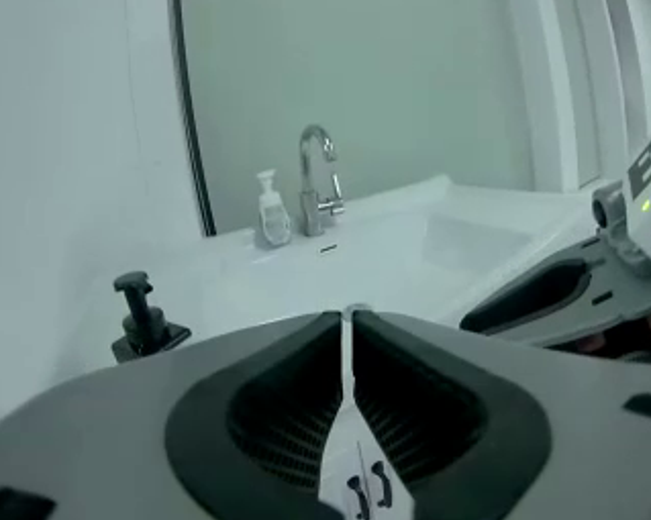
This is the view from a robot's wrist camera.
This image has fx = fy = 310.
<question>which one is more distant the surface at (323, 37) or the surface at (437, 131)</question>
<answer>the surface at (437, 131)</answer>
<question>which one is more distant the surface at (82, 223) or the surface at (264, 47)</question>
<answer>the surface at (264, 47)</answer>
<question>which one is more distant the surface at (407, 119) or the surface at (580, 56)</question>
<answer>the surface at (580, 56)</answer>
